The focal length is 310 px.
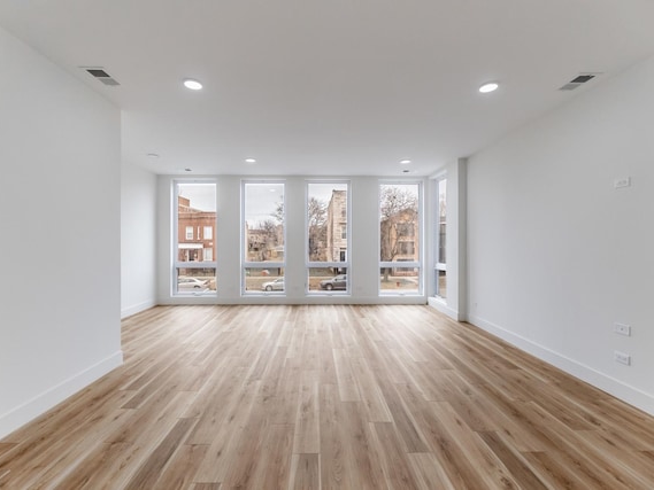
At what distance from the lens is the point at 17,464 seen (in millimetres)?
1845

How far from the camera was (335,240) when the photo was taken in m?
7.18

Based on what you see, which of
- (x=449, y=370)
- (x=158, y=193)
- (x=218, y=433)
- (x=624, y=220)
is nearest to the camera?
(x=218, y=433)

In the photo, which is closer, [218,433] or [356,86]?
[218,433]

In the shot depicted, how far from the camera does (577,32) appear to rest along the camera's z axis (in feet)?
7.31

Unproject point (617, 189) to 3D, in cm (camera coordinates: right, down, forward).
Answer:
(263, -50, 284)

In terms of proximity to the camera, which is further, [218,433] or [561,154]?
[561,154]

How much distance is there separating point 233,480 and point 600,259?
3.56 metres

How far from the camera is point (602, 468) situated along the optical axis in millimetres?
1869

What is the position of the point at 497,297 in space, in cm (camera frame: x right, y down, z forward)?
(252, 79, 464)

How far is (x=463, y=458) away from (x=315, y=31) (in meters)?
3.01

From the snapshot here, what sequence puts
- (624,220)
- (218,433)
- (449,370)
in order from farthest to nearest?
(449,370), (624,220), (218,433)

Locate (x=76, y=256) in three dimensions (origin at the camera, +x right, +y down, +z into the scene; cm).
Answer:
(-231, 11, 283)

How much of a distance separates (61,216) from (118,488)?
2200 mm

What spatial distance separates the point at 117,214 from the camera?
11.2 feet

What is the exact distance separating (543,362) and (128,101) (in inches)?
214

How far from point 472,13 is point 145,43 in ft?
7.65

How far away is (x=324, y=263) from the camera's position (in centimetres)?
715

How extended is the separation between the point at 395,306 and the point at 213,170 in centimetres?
488

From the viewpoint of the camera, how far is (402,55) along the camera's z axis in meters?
2.49

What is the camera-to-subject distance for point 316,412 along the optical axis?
8.07ft

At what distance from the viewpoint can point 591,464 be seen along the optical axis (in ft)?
6.26

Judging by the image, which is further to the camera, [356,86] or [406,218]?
[406,218]
